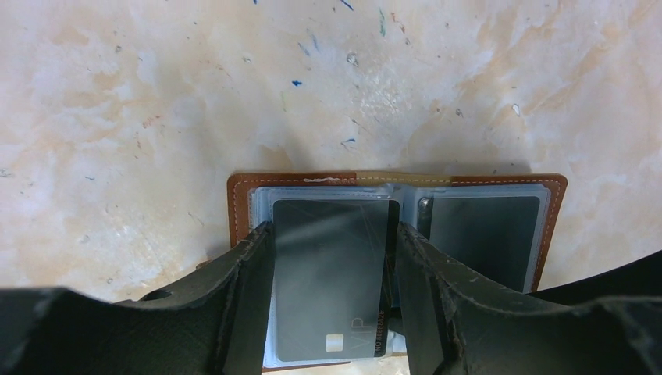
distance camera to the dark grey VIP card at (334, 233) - 5.8 inches
